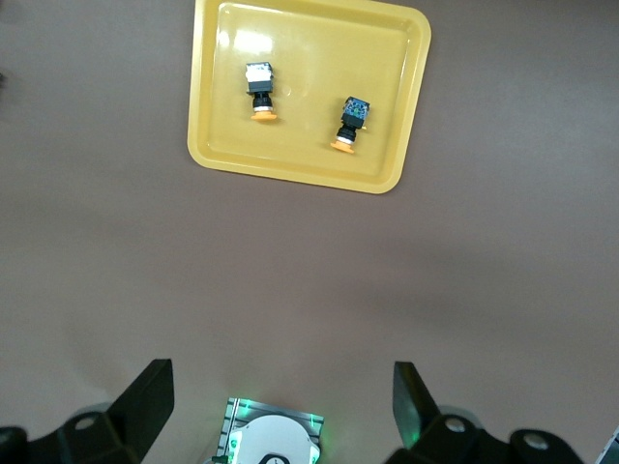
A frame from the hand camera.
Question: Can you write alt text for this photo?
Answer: Two small toy figures lie in a yellow tray on a grey surface, with black gripper fingers at the bottom edge.

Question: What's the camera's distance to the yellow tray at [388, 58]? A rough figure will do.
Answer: Approximately 56 cm

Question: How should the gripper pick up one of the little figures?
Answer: Gently pinch it by its sides

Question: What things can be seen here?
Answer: Yellow tray, two small toy figures, black gripper fingers, white and green-lit device

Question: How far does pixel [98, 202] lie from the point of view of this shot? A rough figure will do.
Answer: Approximately 63 cm

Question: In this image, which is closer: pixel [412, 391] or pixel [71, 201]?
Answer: Pixel [412, 391]

